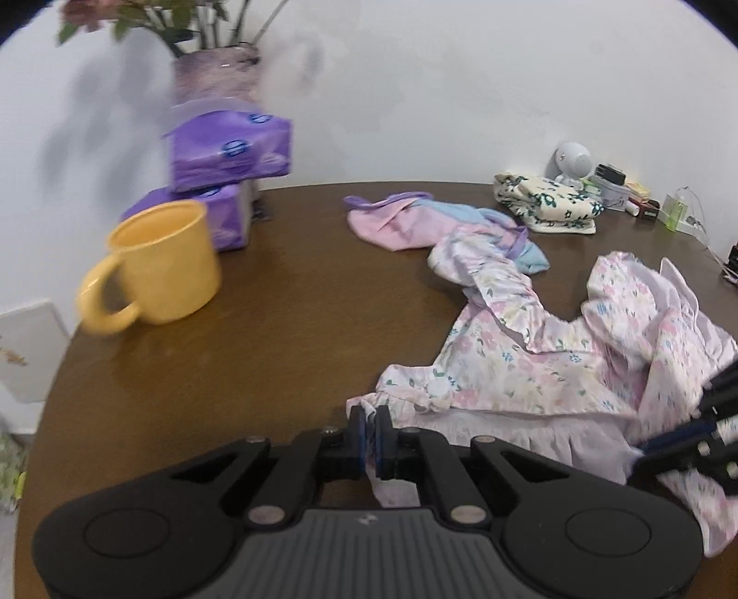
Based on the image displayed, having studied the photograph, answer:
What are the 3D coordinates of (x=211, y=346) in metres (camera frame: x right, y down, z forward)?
(-0.122, 0.011, 0.244)

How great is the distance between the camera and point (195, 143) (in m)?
0.268

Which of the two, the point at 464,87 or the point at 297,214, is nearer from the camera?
the point at 297,214

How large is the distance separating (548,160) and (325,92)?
0.495 metres

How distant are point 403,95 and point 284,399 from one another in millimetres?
535

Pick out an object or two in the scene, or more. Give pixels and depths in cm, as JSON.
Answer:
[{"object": "folded flowery cloth", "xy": [549, 203], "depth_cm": 42.8}]

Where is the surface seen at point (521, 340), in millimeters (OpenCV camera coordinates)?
(107, 6, 223)

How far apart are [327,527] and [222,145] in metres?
0.347

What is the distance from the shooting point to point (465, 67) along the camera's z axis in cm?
45.9

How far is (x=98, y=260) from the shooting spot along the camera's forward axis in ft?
1.662

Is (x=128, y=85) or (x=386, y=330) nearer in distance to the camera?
(x=386, y=330)

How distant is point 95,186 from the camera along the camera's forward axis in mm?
423

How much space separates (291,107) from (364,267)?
34.5 cm

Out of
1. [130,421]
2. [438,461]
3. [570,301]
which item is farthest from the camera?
[570,301]

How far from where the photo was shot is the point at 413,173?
58.6 centimetres

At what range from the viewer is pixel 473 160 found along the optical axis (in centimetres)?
58.9

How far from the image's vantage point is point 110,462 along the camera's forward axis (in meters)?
0.161

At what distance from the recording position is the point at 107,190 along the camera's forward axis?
436 mm
